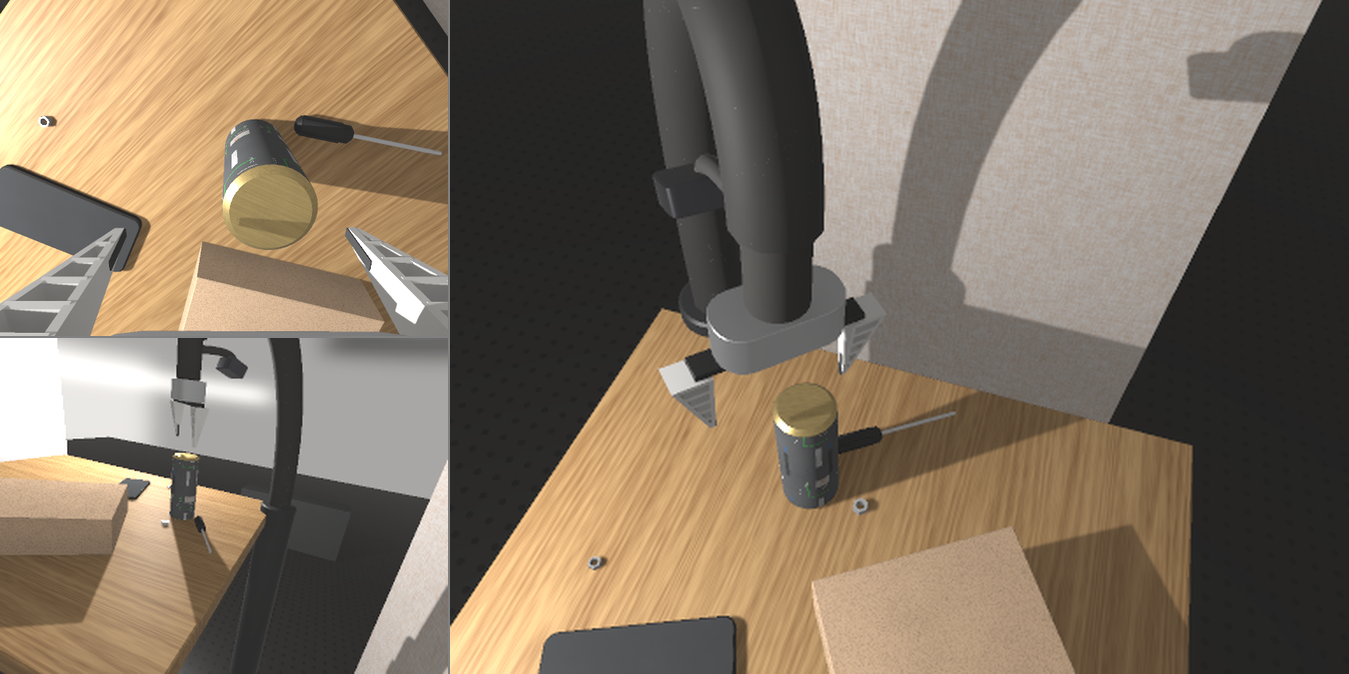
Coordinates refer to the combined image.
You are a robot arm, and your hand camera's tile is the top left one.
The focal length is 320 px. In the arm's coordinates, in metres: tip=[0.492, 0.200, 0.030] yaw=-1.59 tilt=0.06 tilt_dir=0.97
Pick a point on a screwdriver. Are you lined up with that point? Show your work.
Screwdriver: at (341, 133)
Where the gripper would land: (234, 209)
Error right in the image ≈ 0.094 m
Error up in the image ≈ 0.014 m
Image right, in the arm's axes = (cos(yaw), sin(yaw)) = (cos(-1.59), sin(-1.59)) = (-0.019, -1.000)
Image up, in the arm's axes = (-sin(yaw), cos(yaw)) = (1.000, -0.019)
Move = error right · image right + error up · image up = 0.094 · (-0.019, -1.000) + 0.014 · (1.000, -0.019) = (0.012, -0.094) m
Goal = tip + move = (0.492, 0.200) + (0.012, -0.094) = (0.504, 0.106) m
Distance to move = √(0.012² + (-0.094)²) = 0.095 m
Lined up (within 0.02 m)? 0.095 ≥ 0.02, so no
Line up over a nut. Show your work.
Nut: at (42, 123)
Where the gripper would land: (234, 209)
Error right in the image ≈ -0.180 m
Error up in the image ≈ 0.022 m
Image right, in the arm's axes = (cos(yaw), sin(yaw)) = (cos(-1.59), sin(-1.59)) = (-0.019, -1.000)
Image up, in the arm's axes = (-sin(yaw), cos(yaw)) = (1.000, -0.019)
Move = error right · image right + error up · image up = -0.180 · (-0.019, -1.000) + 0.022 · (1.000, -0.019) = (0.025, 0.180) m
Goal = tip + move = (0.492, 0.200) + (0.025, 0.180) = (0.517, 0.380) m
Distance to move = √(0.025² + 0.180²) = 0.182 m
Lined up already (within 0.02 m)? 0.182 ≥ 0.02, so no
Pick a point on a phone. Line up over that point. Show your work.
Phone: at (57, 213)
Where the gripper would land: (234, 209)
Error right in the image ≈ -0.180 m
Error up in the image ≈ -0.072 m
Image right, in the arm's axes = (cos(yaw), sin(yaw)) = (cos(-1.59), sin(-1.59)) = (-0.019, -1.000)
Image up, in the arm's axes = (-sin(yaw), cos(yaw)) = (1.000, -0.019)
Move = error right · image right + error up · image up = -0.180 · (-0.019, -1.000) + (-0.072) · (1.000, -0.019) = (-0.069, 0.181) m
Goal = tip + move = (0.492, 0.200) + (-0.069, 0.181) = (0.423, 0.381) m
Distance to move = √((-0.069)² + 0.181²) = 0.194 m
Lined up already (within 0.02 m)? 0.194 ≥ 0.02, so no
